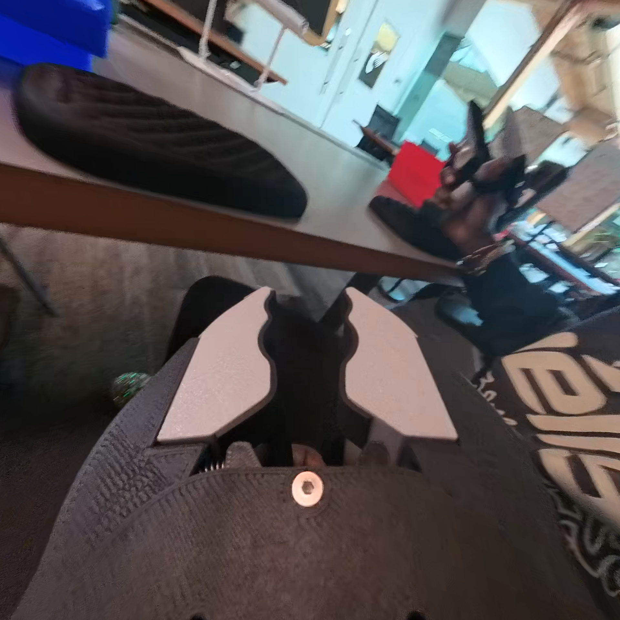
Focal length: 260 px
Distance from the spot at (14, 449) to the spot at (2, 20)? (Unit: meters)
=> 0.771 meters
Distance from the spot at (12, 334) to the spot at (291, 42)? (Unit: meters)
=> 5.090 meters
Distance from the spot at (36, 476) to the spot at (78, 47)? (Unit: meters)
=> 0.774 meters
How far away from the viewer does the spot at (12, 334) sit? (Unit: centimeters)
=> 70.3 centimeters
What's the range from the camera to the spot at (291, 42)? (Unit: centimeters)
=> 381.4 centimeters
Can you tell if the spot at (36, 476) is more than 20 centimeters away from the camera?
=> Yes
